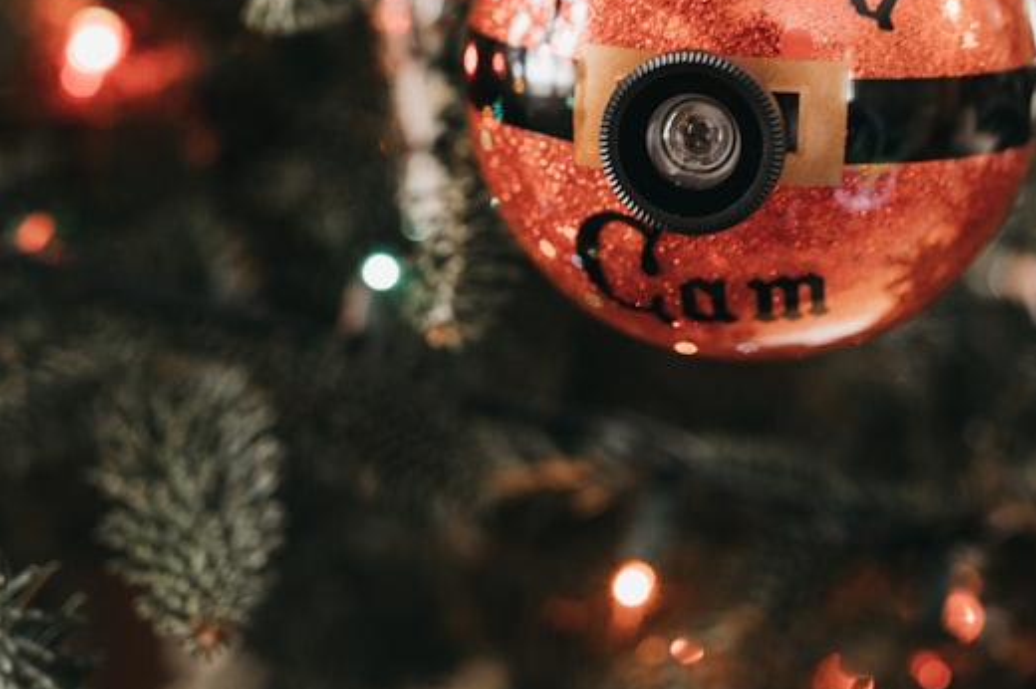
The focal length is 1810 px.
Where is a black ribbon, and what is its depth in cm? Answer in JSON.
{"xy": [869, 104], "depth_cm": 25.2}
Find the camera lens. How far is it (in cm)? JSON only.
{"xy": [692, 142], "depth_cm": 25.0}
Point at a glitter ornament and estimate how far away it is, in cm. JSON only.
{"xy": [752, 62], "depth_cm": 24.7}
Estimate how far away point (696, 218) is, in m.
0.25
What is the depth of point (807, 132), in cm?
24.9
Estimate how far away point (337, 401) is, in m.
0.35
